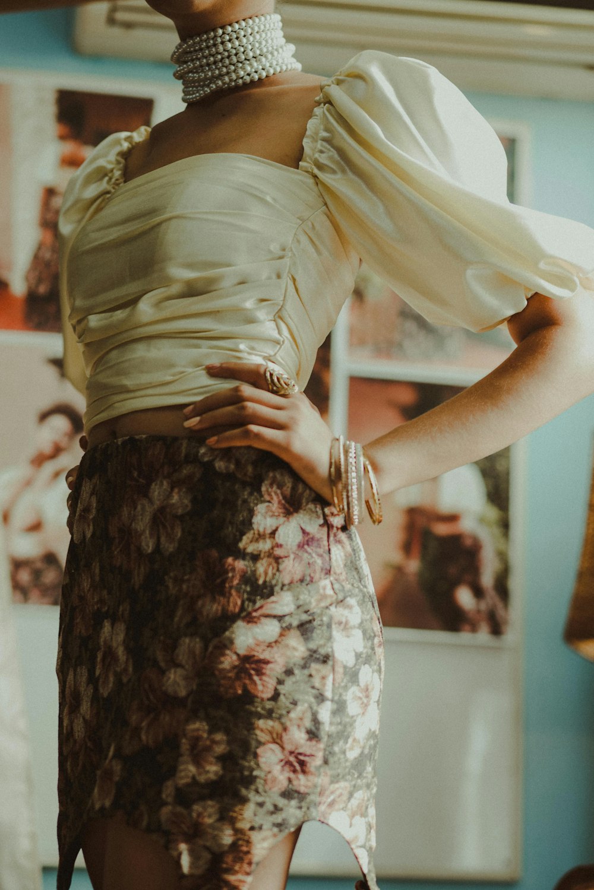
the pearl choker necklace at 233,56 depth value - 1.4 metres
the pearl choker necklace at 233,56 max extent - 0.1 metres
